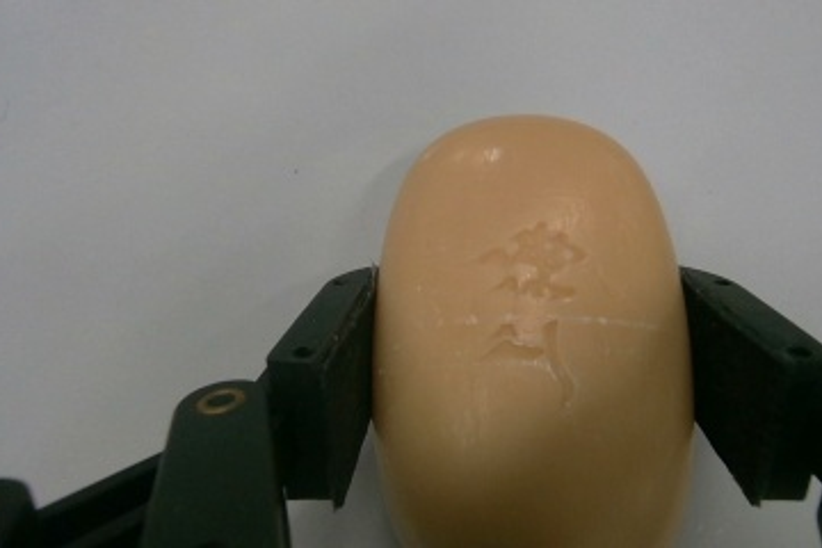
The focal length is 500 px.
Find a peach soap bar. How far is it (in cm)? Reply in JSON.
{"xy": [535, 416], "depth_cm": 7.1}
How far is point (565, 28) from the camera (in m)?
0.139
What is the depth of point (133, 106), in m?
0.130
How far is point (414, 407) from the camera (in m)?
0.075
